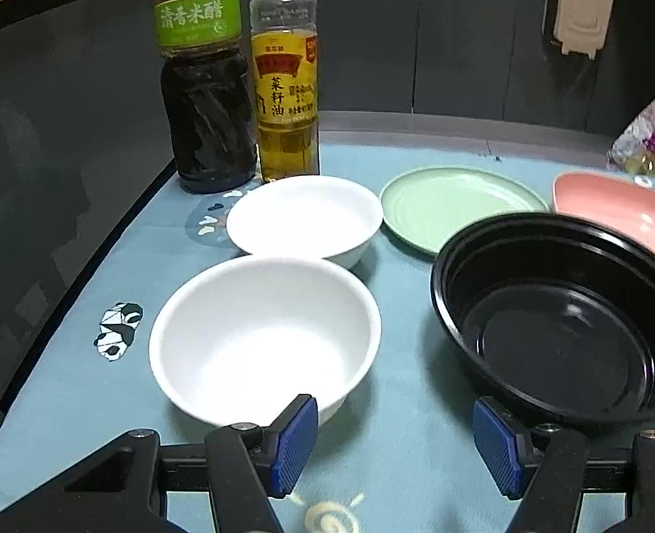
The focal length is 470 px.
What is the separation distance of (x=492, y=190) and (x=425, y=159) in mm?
87

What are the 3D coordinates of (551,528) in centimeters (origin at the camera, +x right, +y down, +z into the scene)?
(3.2, 3.9, 5.6)

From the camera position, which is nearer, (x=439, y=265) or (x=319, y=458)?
(x=319, y=458)

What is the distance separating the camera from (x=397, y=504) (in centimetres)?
19.6

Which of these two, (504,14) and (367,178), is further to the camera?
(504,14)

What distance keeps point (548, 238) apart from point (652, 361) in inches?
4.21

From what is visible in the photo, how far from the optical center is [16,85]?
0.35 metres

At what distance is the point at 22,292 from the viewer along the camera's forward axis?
39.5 centimetres

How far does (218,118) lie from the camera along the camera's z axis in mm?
387

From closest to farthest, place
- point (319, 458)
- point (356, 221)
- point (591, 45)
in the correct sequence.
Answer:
1. point (319, 458)
2. point (356, 221)
3. point (591, 45)

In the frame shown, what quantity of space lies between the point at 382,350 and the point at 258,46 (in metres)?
0.25

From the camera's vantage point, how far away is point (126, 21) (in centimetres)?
50.8

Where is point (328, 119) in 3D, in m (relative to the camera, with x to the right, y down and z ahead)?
(-0.007, -0.557, 1.738)

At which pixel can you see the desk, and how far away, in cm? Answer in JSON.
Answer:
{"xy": [78, 378], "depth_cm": 26.4}

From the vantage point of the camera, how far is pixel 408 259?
13.24 inches

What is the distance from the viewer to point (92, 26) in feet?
1.45

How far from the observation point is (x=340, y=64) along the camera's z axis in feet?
5.24

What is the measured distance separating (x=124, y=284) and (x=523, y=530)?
13.08 inches
